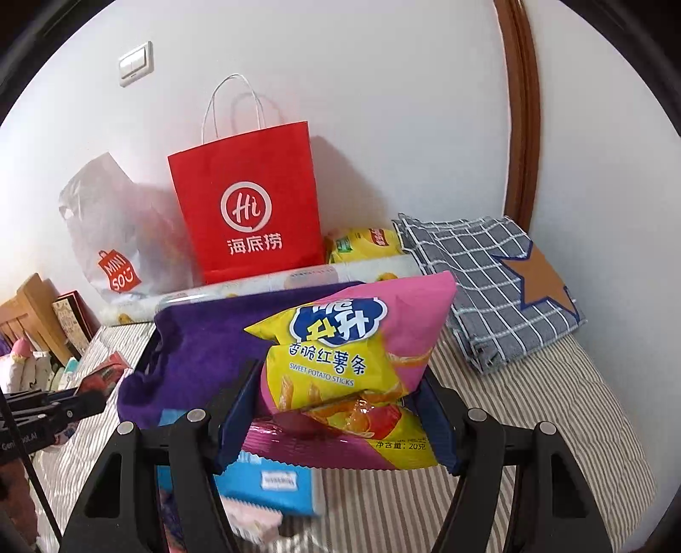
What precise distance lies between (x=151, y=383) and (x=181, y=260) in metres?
0.245

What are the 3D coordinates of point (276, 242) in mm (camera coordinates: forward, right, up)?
(409, -96, 86)

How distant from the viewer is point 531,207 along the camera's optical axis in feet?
1.495

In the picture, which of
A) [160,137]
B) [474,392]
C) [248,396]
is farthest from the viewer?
[160,137]

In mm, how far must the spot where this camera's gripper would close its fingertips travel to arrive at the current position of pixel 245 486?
123

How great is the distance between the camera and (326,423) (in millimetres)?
92

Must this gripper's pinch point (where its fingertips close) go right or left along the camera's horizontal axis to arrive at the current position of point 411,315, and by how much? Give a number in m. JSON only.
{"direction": "right", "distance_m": 0.027}

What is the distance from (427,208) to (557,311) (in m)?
0.339

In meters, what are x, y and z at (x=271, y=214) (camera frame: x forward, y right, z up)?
(0.383, -0.100, 0.125)

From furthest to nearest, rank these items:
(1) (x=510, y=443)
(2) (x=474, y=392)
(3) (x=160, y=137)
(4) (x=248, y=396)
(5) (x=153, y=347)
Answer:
1. (3) (x=160, y=137)
2. (5) (x=153, y=347)
3. (2) (x=474, y=392)
4. (4) (x=248, y=396)
5. (1) (x=510, y=443)

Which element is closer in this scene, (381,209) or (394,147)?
(394,147)

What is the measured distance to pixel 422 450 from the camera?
93 millimetres

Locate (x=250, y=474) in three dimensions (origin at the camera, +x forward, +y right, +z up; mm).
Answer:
(152, -63, -132)

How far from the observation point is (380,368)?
8.4 centimetres

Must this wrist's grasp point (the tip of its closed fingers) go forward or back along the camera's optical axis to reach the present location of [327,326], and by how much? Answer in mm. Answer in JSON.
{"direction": "back", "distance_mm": 35}

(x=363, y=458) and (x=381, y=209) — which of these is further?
(x=381, y=209)

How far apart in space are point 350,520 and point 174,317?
1.257 ft

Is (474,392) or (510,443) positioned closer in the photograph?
(510,443)

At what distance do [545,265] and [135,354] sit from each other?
0.731 meters

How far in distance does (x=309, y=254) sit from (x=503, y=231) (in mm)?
373

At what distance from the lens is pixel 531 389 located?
0.235 m

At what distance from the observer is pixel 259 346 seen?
338 millimetres

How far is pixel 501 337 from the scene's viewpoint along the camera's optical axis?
277 mm

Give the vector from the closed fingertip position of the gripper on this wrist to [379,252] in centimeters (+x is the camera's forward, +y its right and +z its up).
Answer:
(32.9, 7.5, 11.4)

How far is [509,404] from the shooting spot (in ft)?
0.749

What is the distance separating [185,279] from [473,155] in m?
0.640

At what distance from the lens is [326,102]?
0.378m
